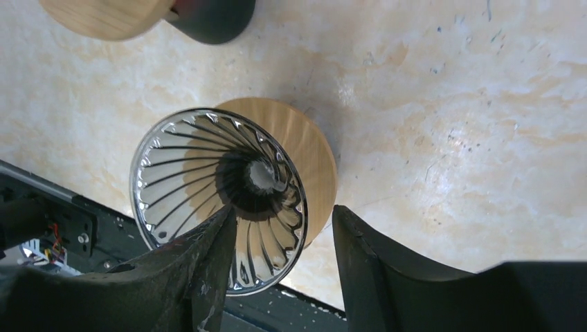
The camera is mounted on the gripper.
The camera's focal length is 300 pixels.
Depth-wise, of the surface at x=383, y=117 and the surface at x=72, y=59, the nearer is the surface at x=383, y=117.
Comparing the surface at x=248, y=182 and the surface at x=114, y=109, the more distant object is the surface at x=114, y=109.
The surface at x=471, y=150 has a depth from the camera of 269 millimetres.
From where the picture was taken, the surface at x=554, y=182 is about 257 millimetres away.
From the lens, the surface at x=435, y=113 is about 271 millimetres away.
Measured in 3D, the distance from the surface at x=72, y=59 to the surface at x=554, y=182 is 537 millimetres.
